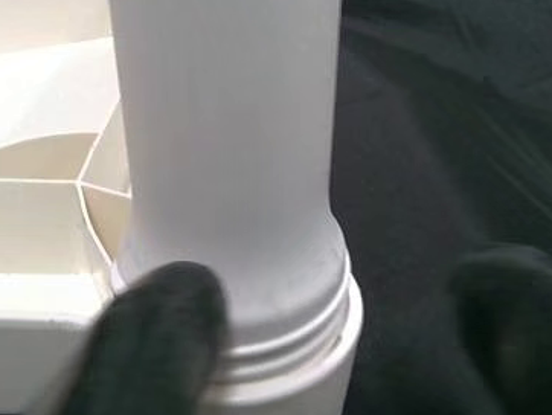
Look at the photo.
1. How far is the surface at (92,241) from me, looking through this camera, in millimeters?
roughly 127 mm
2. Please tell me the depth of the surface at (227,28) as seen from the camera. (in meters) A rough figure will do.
roughly 0.08 m
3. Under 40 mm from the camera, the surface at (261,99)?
no
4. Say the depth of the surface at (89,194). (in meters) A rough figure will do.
roughly 0.13 m
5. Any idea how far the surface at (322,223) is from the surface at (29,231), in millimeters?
roughly 67 mm
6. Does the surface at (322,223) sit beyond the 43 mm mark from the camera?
yes
